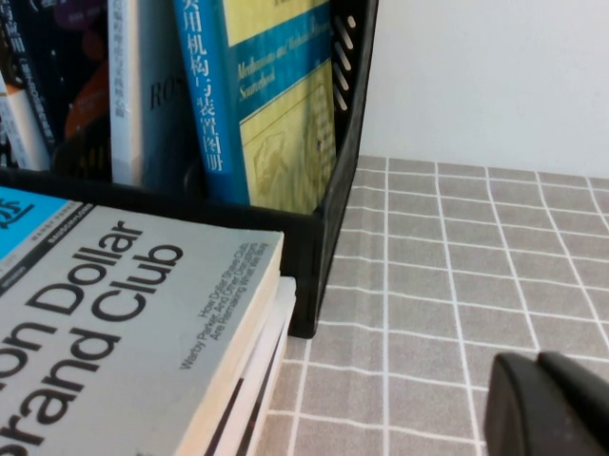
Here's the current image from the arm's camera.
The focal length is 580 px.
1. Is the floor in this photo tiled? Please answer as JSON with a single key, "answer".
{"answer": "yes"}
2. distance camera point [266, 195]
16 inches
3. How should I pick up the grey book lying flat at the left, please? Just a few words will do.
Grip it firmly by the spine or edges, keeping it closed.
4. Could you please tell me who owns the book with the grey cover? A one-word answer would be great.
Unknown
5. Find the distance between point [112, 375] and the camera.
9 inches
